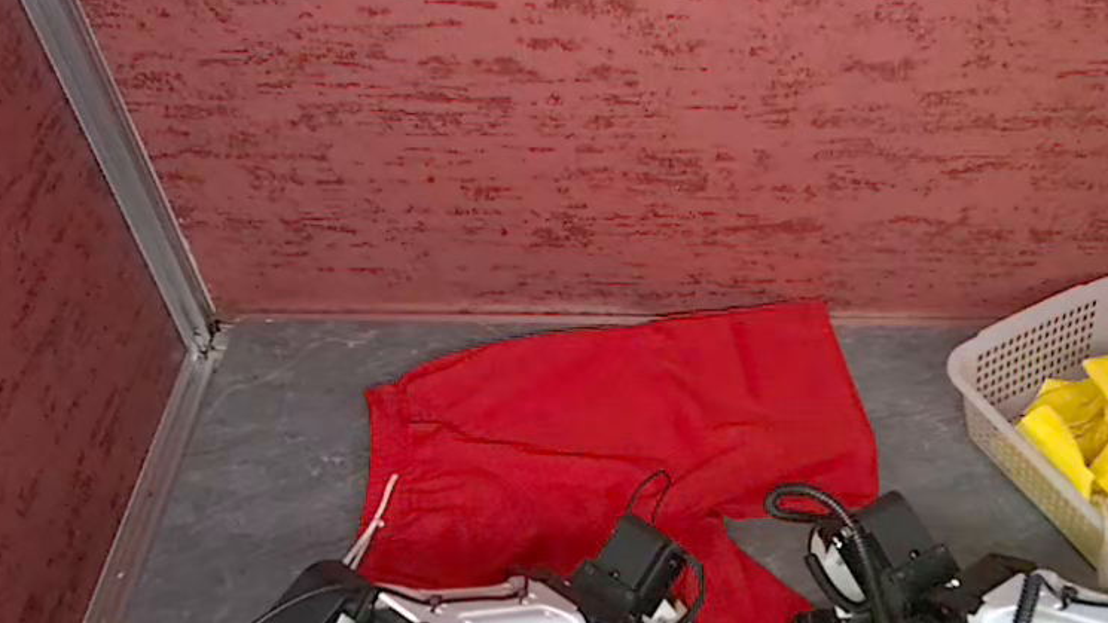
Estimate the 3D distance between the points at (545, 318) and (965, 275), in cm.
48.7
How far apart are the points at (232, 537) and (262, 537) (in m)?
0.03
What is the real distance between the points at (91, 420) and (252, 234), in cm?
26.2
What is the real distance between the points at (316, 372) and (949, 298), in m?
0.73
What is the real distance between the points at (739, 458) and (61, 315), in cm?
65.7
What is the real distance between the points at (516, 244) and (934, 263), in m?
0.47
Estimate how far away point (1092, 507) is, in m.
0.96
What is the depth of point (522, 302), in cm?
126.4
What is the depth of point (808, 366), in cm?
121.1
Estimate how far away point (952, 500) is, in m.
1.09
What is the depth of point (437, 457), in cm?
109.4
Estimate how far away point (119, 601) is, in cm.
103.8
